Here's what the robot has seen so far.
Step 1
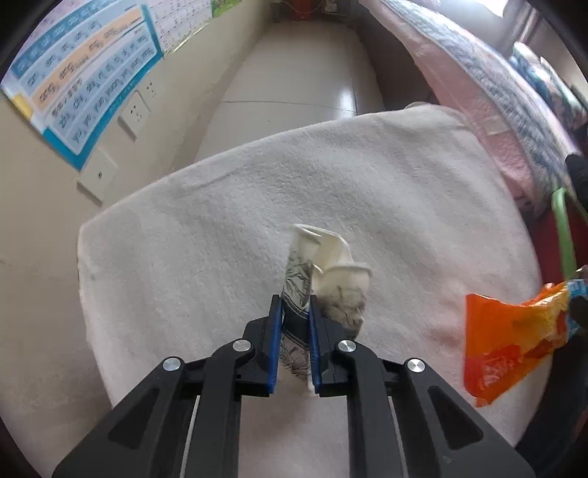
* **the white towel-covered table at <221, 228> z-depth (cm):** 17.2
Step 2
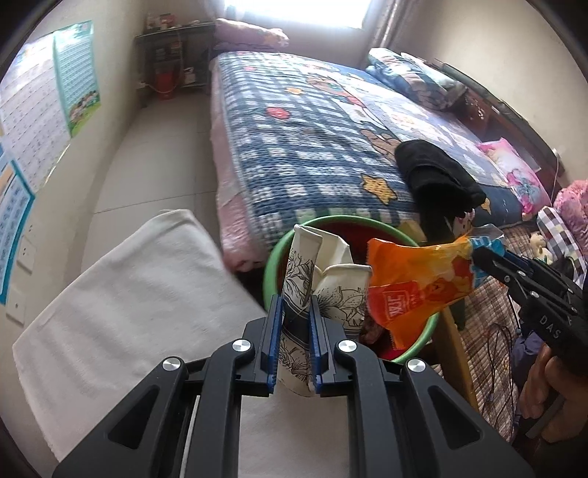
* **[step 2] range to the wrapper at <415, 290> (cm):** 17.0
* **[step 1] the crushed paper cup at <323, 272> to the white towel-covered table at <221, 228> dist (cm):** 9.2
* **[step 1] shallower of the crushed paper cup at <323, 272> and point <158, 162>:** crushed paper cup at <323, 272>
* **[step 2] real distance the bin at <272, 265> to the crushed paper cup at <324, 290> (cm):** 17.8
